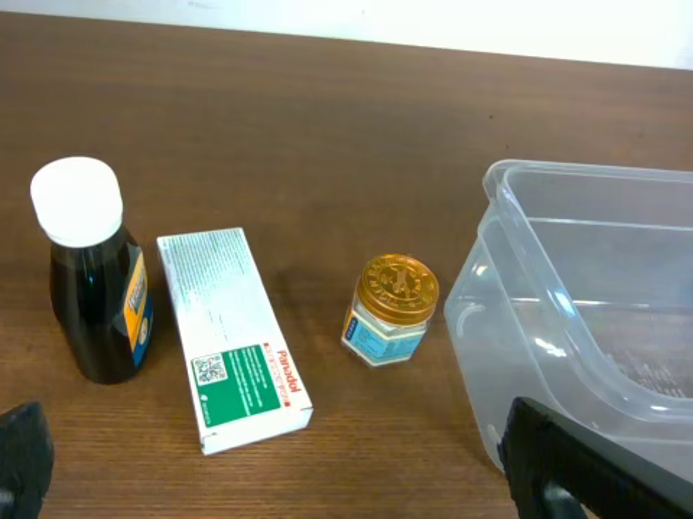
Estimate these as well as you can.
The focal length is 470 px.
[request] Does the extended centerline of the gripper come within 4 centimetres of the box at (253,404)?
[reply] nope
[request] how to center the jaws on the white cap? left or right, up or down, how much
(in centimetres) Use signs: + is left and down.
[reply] (7.4, -1.8)
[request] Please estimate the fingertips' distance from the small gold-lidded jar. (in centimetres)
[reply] 14.3
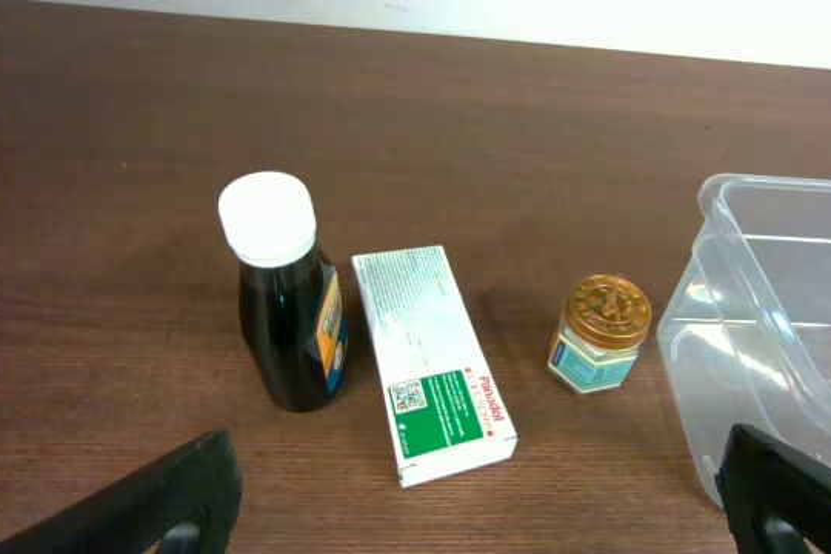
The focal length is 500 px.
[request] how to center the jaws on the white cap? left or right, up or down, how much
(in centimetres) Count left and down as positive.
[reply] (7.5, -2.0)
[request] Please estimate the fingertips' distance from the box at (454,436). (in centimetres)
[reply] 11.8
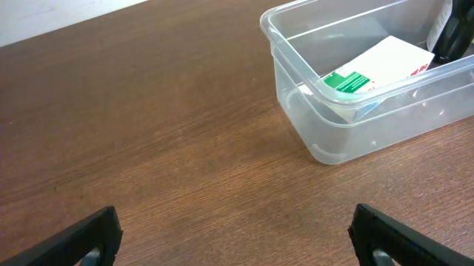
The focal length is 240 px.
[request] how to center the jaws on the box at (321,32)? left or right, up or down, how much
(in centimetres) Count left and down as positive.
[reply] (-8.7, -5.8)
